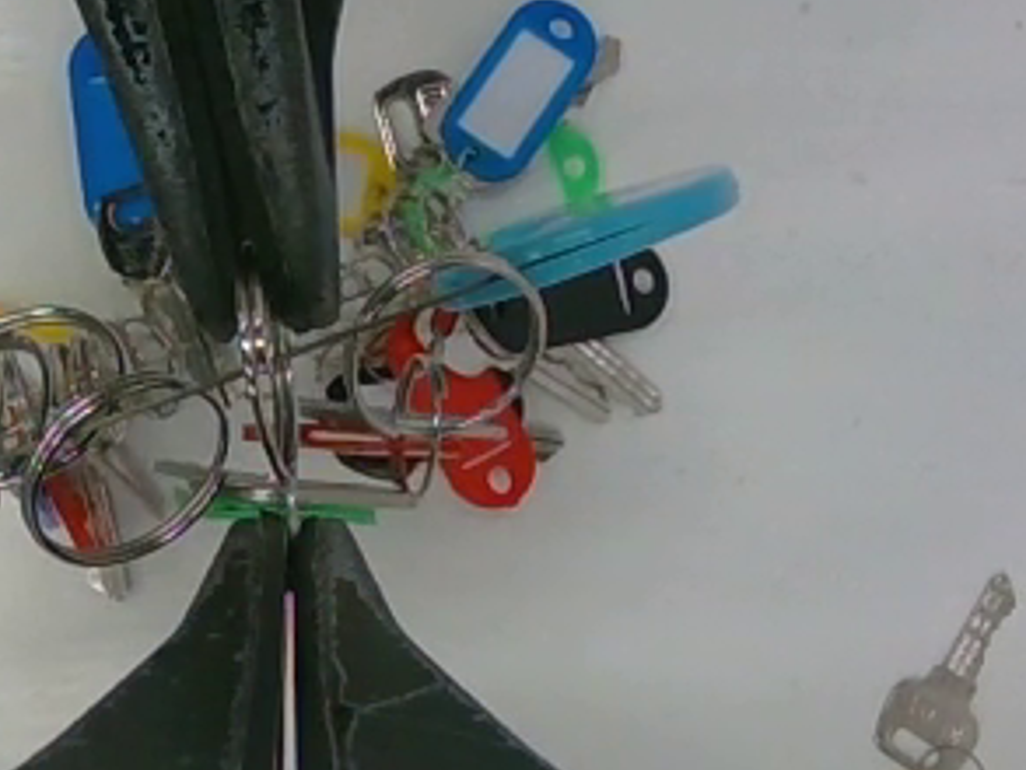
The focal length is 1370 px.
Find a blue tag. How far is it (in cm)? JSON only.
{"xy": [516, 89], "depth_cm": 30.9}
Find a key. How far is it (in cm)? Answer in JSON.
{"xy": [929, 733], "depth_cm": 32.7}
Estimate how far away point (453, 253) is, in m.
0.277
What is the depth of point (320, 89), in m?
0.134
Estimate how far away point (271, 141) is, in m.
0.113
